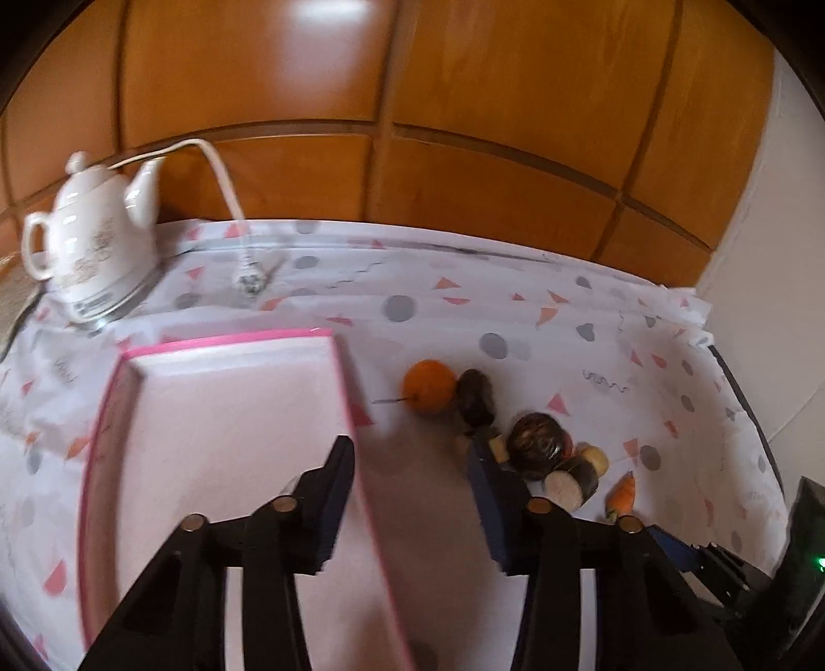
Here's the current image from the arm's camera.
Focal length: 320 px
<question>A person stands in front of the camera, facing it. Which of their hands, left or right, is nearer to the pink-rimmed white tray at pixel (207,425)?
[A] left [B] right</question>
<answer>[B] right</answer>
<question>If the pink-rimmed white tray at pixel (207,425) were pushed to the right in the image, would it end up nearer the photo's centre?
[A] yes [B] no</question>
<answer>[A] yes</answer>
